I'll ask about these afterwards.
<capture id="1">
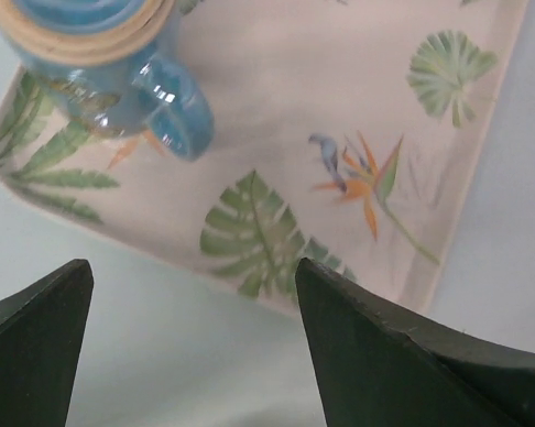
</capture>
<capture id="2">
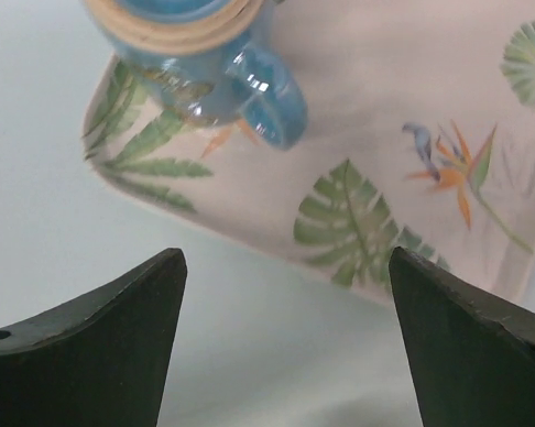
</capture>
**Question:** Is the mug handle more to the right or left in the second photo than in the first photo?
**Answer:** right

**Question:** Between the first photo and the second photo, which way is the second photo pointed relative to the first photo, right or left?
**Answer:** left

